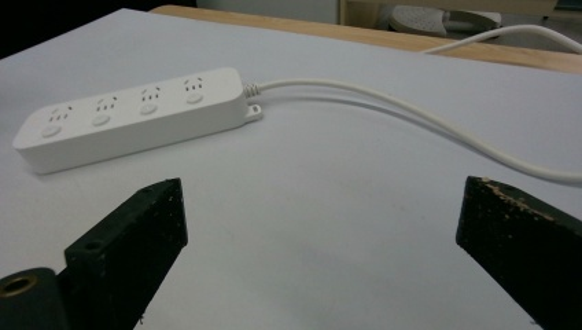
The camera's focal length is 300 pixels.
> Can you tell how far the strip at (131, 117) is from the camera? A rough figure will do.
Estimated at 27 cm.
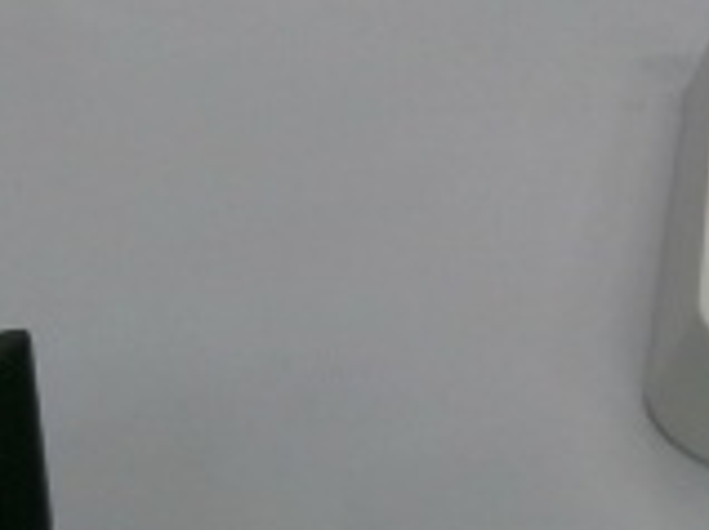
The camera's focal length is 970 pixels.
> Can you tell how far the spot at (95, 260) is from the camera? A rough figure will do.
Estimated at 23 cm.
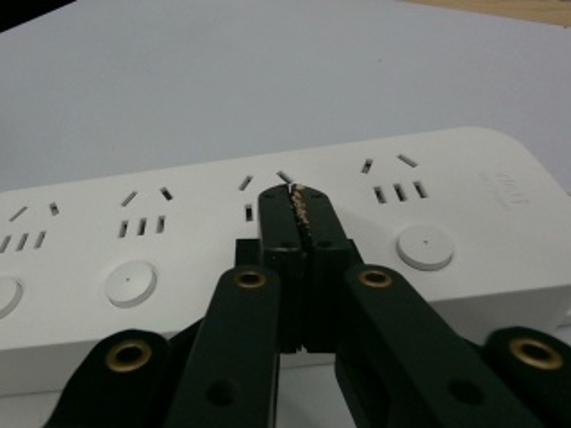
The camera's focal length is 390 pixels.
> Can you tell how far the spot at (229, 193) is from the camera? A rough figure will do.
Estimated at 13 cm.
